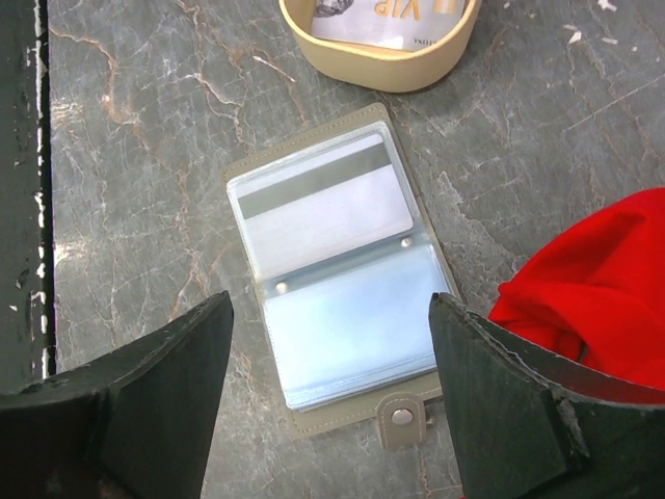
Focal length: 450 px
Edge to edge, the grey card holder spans 10.0 centimeters.
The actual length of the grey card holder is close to 17.0 centimeters.
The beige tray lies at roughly 22.4 centimeters from the camera.
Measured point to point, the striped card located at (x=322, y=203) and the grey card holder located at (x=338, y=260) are 3.2 centimeters apart.
